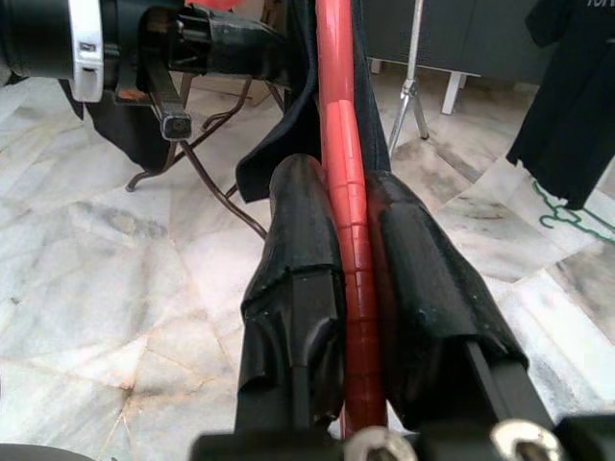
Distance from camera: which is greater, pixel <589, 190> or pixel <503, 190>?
Pixel <503, 190>
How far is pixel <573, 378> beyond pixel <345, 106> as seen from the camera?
709 millimeters
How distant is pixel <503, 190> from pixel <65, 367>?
1265 millimeters
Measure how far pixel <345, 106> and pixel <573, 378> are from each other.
952 millimeters
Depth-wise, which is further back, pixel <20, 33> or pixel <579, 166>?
Pixel <579, 166>
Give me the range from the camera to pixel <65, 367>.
855 millimeters
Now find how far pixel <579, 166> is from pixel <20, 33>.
1087 millimeters
